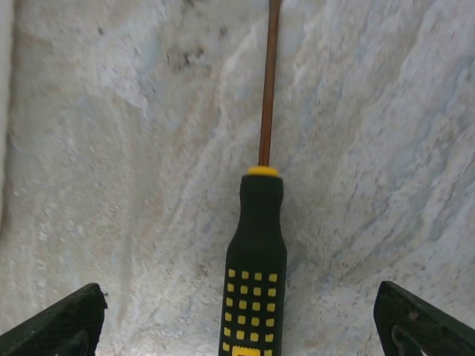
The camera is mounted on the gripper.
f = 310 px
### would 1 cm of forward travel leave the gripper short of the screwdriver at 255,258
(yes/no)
Yes

